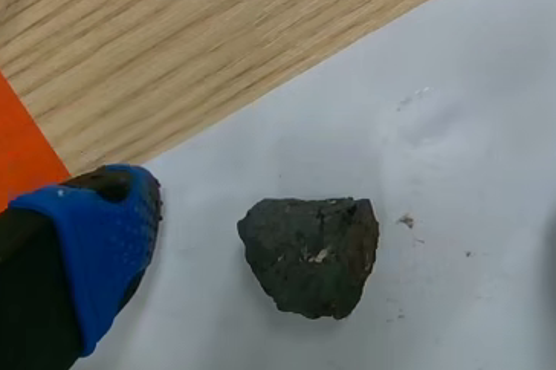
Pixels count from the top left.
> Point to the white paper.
(507, 101)
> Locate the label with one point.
Not in this picture.
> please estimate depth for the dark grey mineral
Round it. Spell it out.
Eleven centimetres.
